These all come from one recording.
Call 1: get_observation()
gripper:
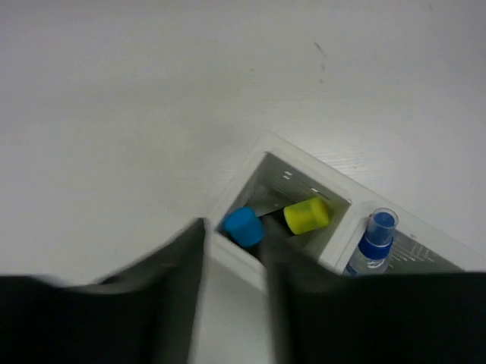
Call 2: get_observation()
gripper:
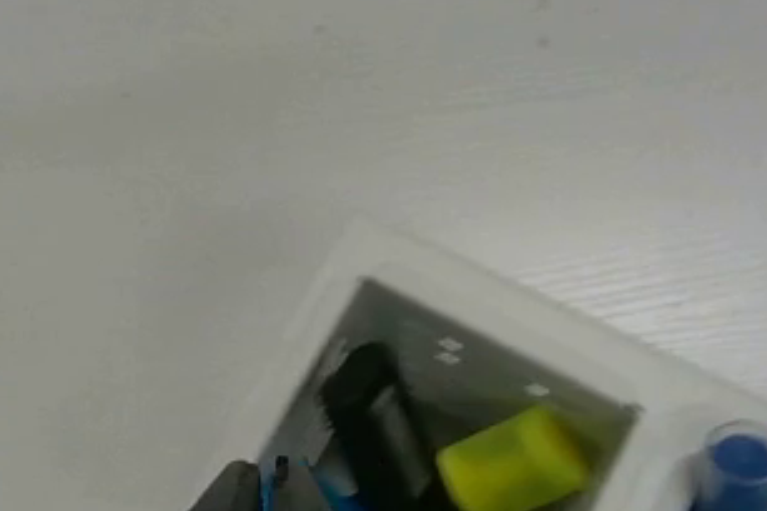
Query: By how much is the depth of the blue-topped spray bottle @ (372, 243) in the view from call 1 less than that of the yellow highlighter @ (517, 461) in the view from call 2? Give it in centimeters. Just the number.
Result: 4.4
